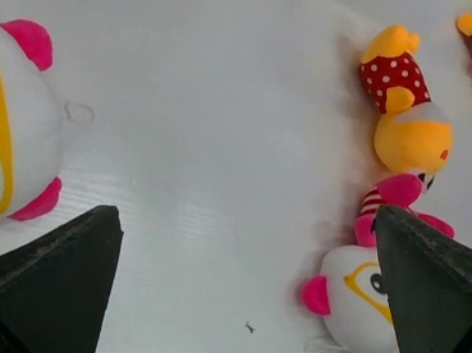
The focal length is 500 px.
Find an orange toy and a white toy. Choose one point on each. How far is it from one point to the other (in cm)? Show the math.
Orange toy: at (412, 134), depth ≈ 57.1 cm
White toy: at (347, 294), depth ≈ 48.5 cm
Gap in the image plane ≈ 18.2 cm
Depth gap = 57.1 − 48.5 = 8.6 cm
Total distance = √(gap in the image plane² + depth gap²) = √(18.2² + 8.6²) = 20.1 cm
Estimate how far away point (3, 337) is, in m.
0.086
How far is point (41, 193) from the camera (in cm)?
30.6
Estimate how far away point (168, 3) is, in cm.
45.2
